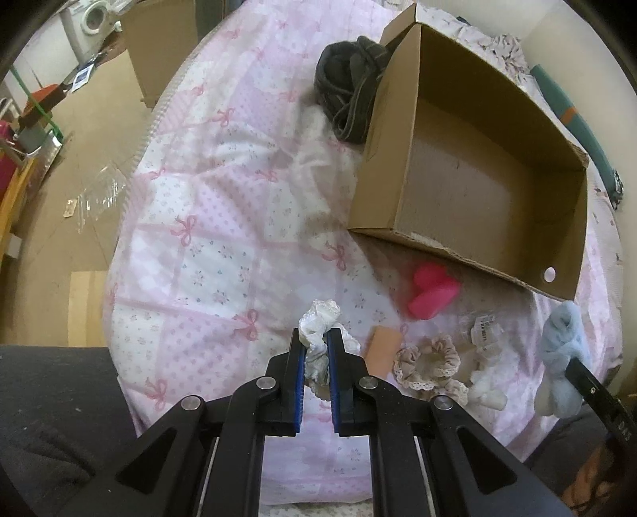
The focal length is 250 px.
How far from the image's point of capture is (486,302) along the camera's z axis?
0.708 ft

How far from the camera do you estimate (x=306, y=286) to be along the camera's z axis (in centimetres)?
18.2

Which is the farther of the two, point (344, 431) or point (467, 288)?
point (467, 288)

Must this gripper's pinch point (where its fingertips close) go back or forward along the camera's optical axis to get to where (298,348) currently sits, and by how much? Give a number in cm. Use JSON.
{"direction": "back", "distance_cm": 2.9}

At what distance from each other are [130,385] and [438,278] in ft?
0.85

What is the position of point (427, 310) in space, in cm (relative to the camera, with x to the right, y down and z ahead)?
(9.0, 3.2, 18.2)

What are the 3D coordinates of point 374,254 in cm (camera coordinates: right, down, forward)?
(5.0, -1.4, 20.5)

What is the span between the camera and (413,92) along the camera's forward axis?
4.49 inches

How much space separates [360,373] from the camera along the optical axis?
0.286 ft

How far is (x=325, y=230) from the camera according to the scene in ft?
0.65

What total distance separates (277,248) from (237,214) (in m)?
0.04

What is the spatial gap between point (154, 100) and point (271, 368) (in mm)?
1044

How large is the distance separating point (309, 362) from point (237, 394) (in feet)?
0.13

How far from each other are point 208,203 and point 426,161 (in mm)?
214

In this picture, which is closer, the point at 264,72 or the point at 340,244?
the point at 340,244

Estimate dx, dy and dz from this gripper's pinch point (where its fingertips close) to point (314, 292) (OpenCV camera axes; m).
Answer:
(-0.001, -0.019, 0.051)

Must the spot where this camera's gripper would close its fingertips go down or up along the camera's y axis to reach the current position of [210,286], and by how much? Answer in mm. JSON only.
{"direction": "up", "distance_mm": 23}

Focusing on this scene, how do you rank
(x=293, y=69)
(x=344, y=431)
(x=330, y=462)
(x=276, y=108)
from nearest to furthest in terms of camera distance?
(x=344, y=431) < (x=330, y=462) < (x=276, y=108) < (x=293, y=69)

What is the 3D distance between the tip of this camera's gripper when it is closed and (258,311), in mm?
63

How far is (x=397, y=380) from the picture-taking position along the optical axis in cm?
18.6

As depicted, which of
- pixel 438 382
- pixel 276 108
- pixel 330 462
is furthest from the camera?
pixel 276 108

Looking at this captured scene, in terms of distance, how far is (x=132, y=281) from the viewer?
0.15 metres

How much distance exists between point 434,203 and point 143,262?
0.27 meters

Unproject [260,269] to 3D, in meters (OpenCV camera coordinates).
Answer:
(-0.042, -0.001, 0.182)

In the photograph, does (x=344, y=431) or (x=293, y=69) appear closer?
(x=344, y=431)

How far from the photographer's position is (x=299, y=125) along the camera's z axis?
0.23 m

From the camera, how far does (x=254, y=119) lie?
0.21 meters
